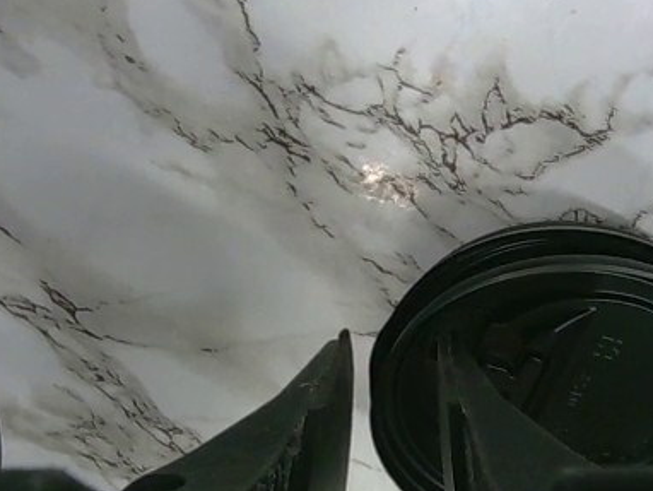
**Question:** In this picture, the black plastic lid at (x=594, y=329) is left of the gripper or right? Answer in JSON.
**Answer:** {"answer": "right"}

